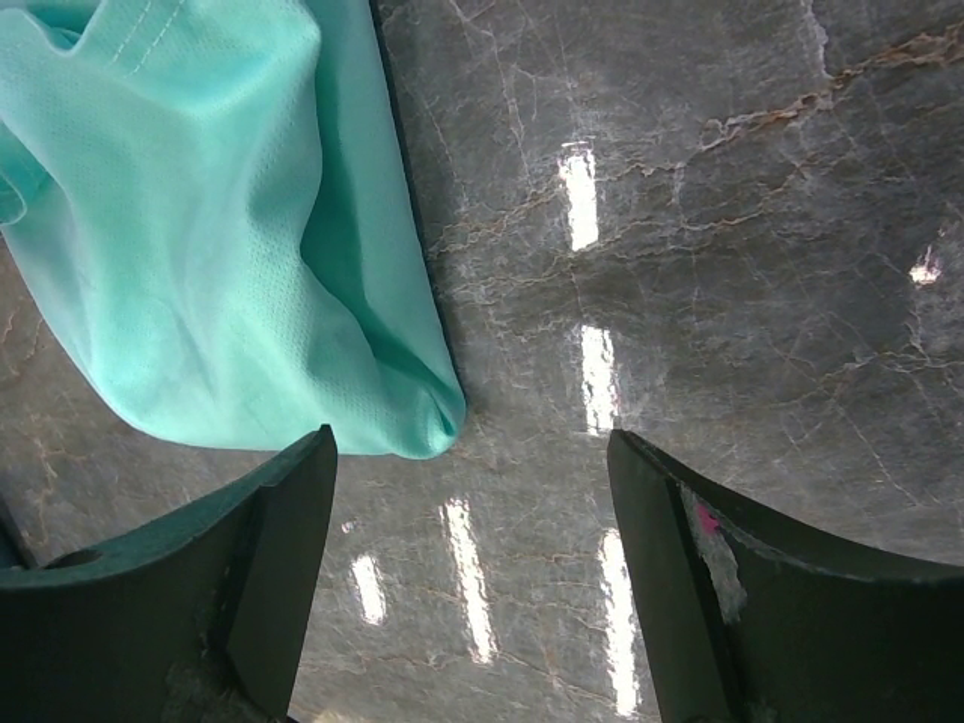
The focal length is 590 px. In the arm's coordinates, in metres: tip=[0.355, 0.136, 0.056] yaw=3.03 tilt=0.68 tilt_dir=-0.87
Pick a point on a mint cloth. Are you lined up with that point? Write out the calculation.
Mint cloth: at (208, 226)
Where the gripper would land, going straight down: (543, 379)
Offset right in the picture ≈ -0.099 m
Offset up in the picture ≈ 0.045 m
Picture right, in the arm's axes = (cos(yaw), sin(yaw)) = (cos(3.03), sin(3.03)) = (-0.994, 0.111)
Picture up, in the arm's axes = (-sin(yaw), cos(yaw)) = (-0.111, -0.994)
Move = offset right * picture right + offset up * picture up = -0.099 * (-0.994, 0.111) + 0.045 * (-0.111, -0.994) = (0.093, -0.056) m
Target = tip + move = (0.355, 0.136) + (0.093, -0.056) = (0.448, 0.080) m
Length of the move = sqrt(0.093^2 + (-0.056)^2) = 0.109 m
Lined up (within 0.02 m)? 0.109 >= 0.02, so no
